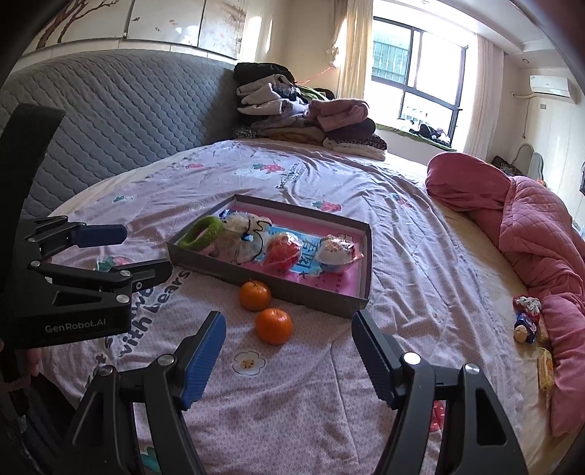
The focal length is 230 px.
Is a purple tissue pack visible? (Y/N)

N.

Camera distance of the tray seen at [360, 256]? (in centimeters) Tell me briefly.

Depth: 33.1 cm.

